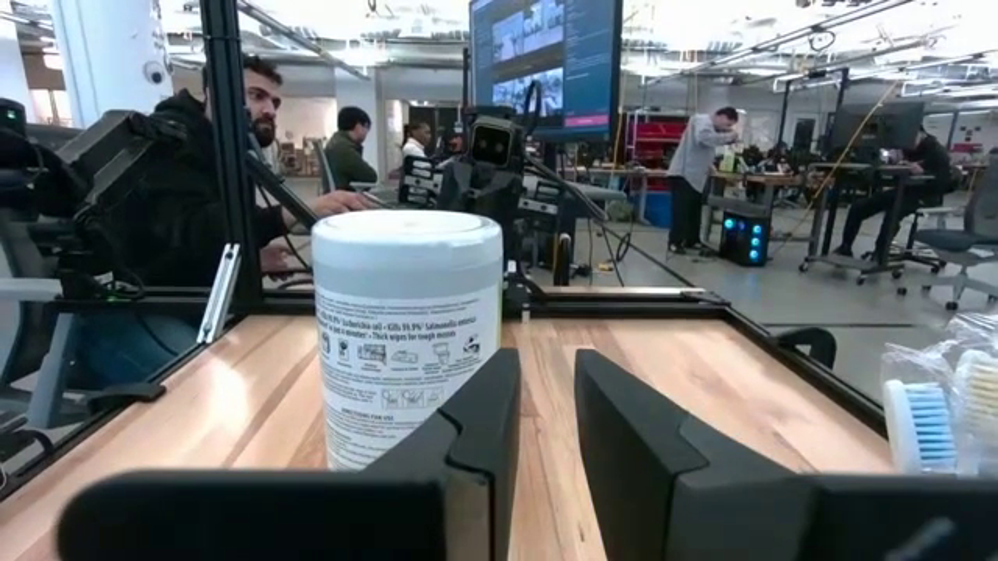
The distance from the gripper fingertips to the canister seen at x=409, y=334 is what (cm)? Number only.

13.6

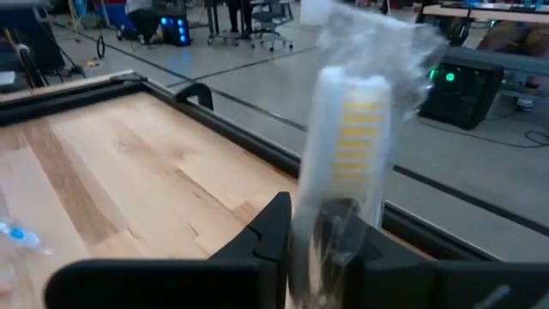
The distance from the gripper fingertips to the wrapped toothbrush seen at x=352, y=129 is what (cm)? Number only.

4.8

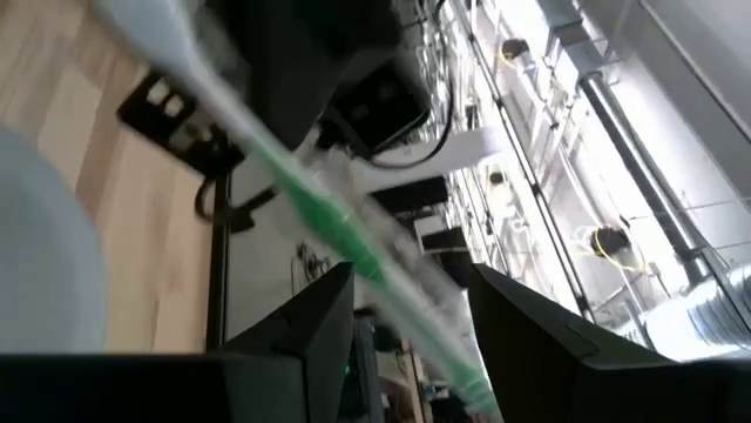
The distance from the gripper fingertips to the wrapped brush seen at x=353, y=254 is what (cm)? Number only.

1.9

